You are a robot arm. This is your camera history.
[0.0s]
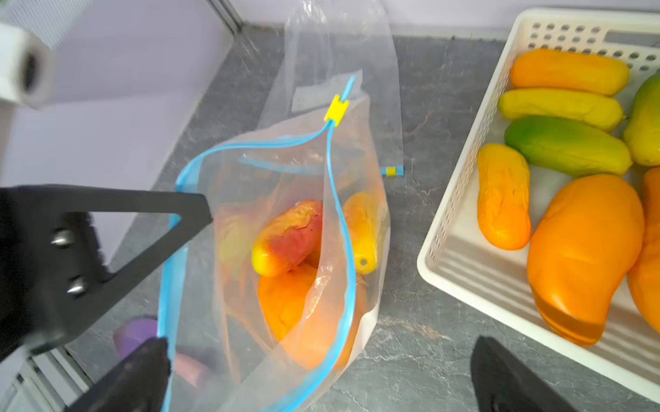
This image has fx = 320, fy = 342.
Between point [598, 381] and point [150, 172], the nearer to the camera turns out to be point [598, 381].
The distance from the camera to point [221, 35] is 71.8 centimetres.
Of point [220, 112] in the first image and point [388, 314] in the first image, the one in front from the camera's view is point [388, 314] in the first image.
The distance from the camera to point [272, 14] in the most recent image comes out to 66.5 centimetres.
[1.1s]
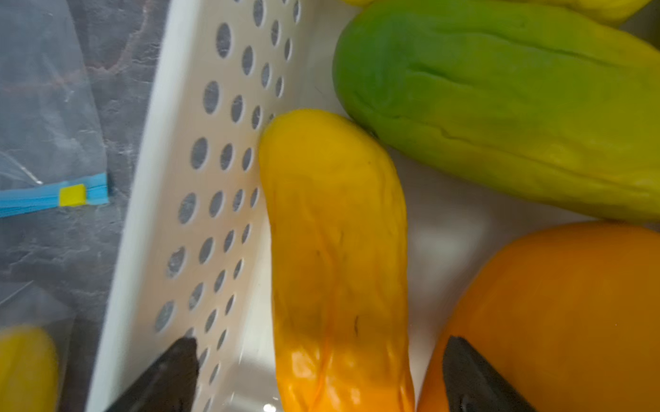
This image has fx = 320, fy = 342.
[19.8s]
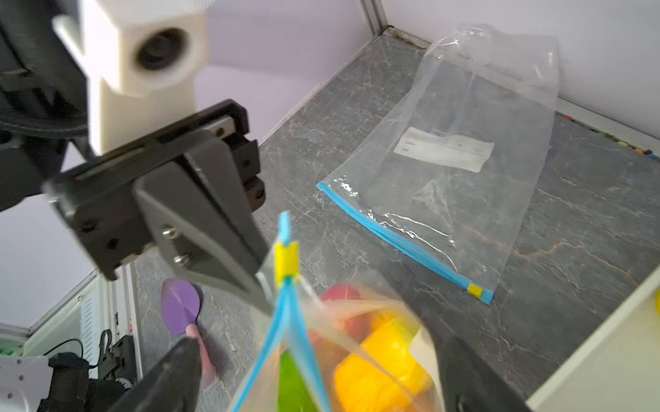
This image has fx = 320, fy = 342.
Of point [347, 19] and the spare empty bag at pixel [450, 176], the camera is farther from point [347, 19].
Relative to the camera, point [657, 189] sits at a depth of 35.1 centimetres.
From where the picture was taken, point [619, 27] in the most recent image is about 32.4 centimetres away.
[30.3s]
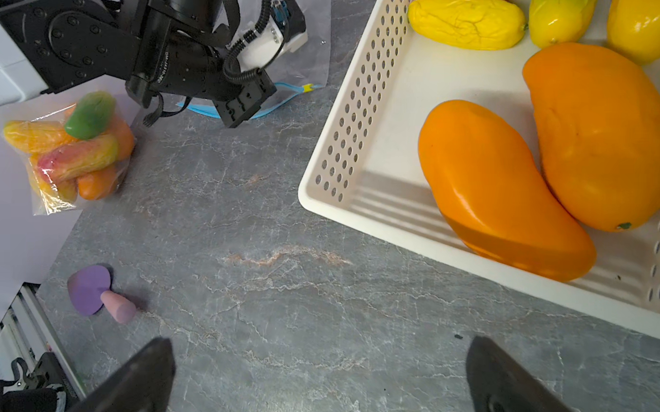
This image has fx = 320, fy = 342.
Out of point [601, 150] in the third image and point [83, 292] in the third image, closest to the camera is point [601, 150] in the third image.
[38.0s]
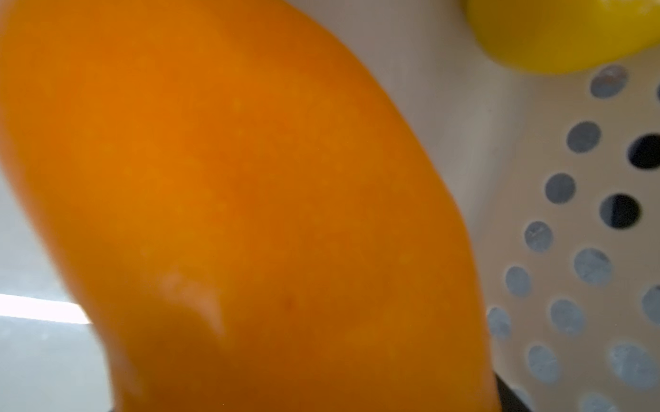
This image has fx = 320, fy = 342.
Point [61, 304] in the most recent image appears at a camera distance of 8.8 centimetres.
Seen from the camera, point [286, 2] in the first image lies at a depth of 61.8 centimetres.
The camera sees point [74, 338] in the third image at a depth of 62.9 centimetres.
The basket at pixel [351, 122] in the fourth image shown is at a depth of 32.5 centimetres.
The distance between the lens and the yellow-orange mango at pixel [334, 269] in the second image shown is 10.0 centimetres.
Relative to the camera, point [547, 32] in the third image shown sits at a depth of 38.8 centimetres.
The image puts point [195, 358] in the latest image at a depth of 6.3 centimetres.
